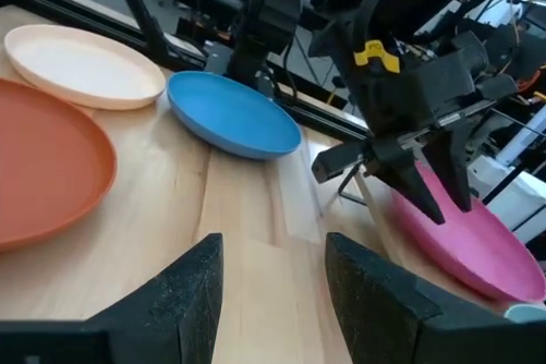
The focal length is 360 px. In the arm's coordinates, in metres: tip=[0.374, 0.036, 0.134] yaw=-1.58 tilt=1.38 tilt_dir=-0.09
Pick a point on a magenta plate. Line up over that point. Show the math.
Magenta plate: at (475, 243)
Where the gripper would land: below the image
Offset right in the image ≈ 0.337 m
Offset up in the image ≈ 0.246 m
Image right, in the arm's axes = (cos(yaw), sin(yaw)) = (cos(-1.58), sin(-1.58)) = (-0.009, -1.000)
Image up, in the arm's axes = (-sin(yaw), cos(yaw)) = (1.000, -0.009)
Move = offset right × image right + offset up × image up = 0.337 × (-0.009, -1.000) + 0.246 × (1.000, -0.009) = (0.243, -0.339) m
Goal = tip + move = (0.374, 0.036) + (0.243, -0.339) = (0.617, -0.303) m
Distance to move = √(0.243² + (-0.339)²) = 0.417 m
Lined up already (within 0.02 m)? 0.417 ≥ 0.02, so no
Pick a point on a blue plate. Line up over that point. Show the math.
Blue plate: at (230, 111)
Where the gripper would land: below the image
Offset right in the image ≈ 0.015 m
Offset up in the image ≈ 0.419 m
Image right, in the arm's axes = (cos(yaw), sin(yaw)) = (cos(-1.58), sin(-1.58)) = (-0.009, -1.000)
Image up, in the arm's axes = (-sin(yaw), cos(yaw)) = (1.000, -0.009)
Move = offset right × image right + offset up × image up = 0.015 × (-0.009, -1.000) + 0.419 × (1.000, -0.009) = (0.419, -0.019) m
Goal = tip + move = (0.374, 0.036) + (0.419, -0.019) = (0.793, 0.017) m
Distance to move = √(0.419² + (-0.019)²) = 0.419 m
Lined up already (within 0.02 m)? 0.419 ≥ 0.02, so no
